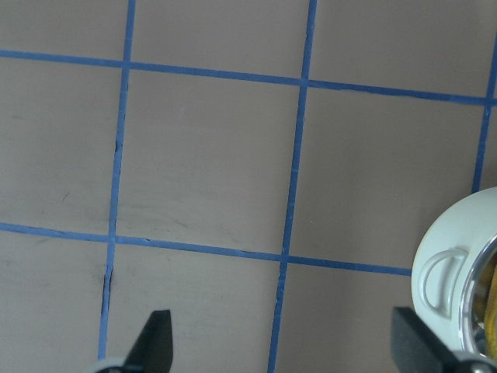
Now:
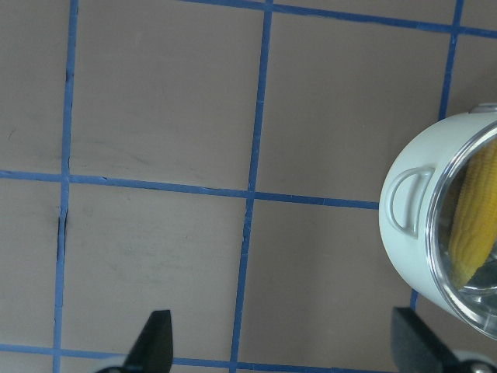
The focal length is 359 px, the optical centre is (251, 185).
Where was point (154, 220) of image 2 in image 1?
[192, 280]
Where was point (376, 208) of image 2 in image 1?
[408, 276]
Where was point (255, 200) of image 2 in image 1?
[288, 264]
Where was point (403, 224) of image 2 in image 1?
[436, 305]
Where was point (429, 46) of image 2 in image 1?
[462, 117]
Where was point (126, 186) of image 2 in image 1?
[167, 248]
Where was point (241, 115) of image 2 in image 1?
[276, 183]
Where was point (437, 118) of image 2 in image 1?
[472, 188]
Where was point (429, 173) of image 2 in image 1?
[462, 257]
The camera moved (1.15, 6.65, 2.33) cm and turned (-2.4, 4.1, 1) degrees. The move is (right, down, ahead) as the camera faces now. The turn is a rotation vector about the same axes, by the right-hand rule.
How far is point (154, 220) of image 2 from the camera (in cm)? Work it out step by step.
Same point in image 1: (192, 280)
Lens distortion: small
Without the rotation = (192, 280) rotated by (2.4, -4.1, -1) degrees = (168, 267)
Disparity in y = 267 - 220 = 47 px
Pixels from centre = 267 - 185 = 82 px
Depth = (focal length × move down - pixels from centre × move ahead) / disparity = (359 × 6.65 - 82 × 2.33) / 47 = (2387.35 - 191.06) / 47 = 2196.29 / 47 = 46.7 cm
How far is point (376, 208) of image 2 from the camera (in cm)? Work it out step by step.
Same point in image 1: (408, 276)
Lens distortion: small
Without the rotation = (408, 276) rotated by (2.4, -4.1, -1) degrees = (378, 255)
Disparity in y = 255 - 208 = 47 px
Pixels from centre = 255 - 185 = 70 px
Depth = (focal length × move down - pixels from centre × move ahead) / disparity = (359 × 6.65 - 70 × 2.33) / 47 = (2387.35 - 163.1) / 47 = 2224.25 / 47 = 47.3 cm
